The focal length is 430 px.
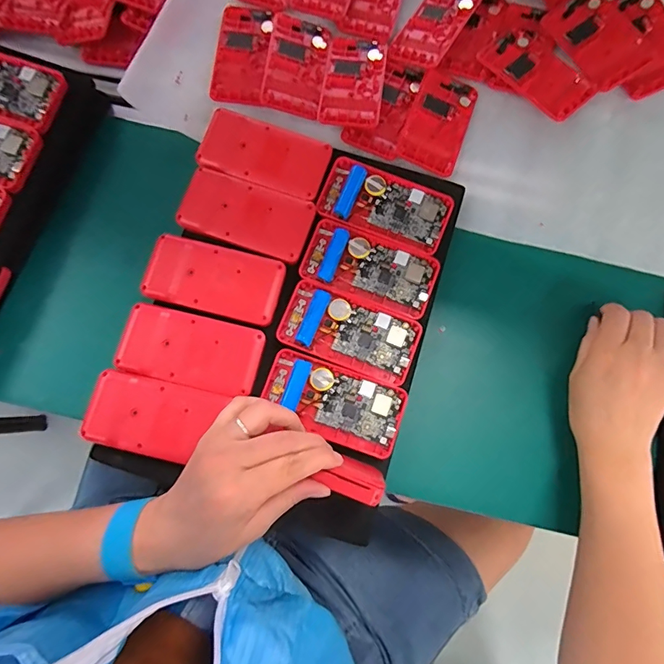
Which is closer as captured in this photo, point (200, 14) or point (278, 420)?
point (278, 420)

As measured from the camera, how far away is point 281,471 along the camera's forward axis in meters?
0.290

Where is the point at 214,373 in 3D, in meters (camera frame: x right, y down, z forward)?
(-0.101, 0.036, 0.376)

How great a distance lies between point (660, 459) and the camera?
0.378 m

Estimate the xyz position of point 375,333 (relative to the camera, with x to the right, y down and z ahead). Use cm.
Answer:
(4.0, 0.1, 39.0)

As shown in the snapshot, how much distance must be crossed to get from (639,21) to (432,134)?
246 mm

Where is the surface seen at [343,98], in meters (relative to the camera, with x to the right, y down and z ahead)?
(0.012, -0.241, 0.443)

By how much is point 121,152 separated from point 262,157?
6.37 inches

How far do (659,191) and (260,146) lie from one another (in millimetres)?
391

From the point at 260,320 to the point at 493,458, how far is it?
25.0 centimetres

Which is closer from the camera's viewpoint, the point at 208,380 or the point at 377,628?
the point at 208,380

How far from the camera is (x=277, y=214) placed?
40.6 cm

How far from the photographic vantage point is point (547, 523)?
1.204 feet

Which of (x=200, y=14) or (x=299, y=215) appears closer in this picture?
(x=299, y=215)

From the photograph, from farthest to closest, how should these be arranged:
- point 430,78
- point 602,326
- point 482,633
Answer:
point 482,633
point 430,78
point 602,326

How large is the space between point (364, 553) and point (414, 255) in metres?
0.365

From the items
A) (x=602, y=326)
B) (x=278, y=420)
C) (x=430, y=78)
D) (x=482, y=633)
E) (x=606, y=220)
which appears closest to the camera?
(x=278, y=420)

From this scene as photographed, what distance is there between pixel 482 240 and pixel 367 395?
193 millimetres

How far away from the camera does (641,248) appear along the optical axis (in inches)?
15.63

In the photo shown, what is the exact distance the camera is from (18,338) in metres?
0.412

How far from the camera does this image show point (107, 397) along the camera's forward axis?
0.371 meters

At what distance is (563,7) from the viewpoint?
46.2 cm

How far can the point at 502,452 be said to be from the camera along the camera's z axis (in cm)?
39.7
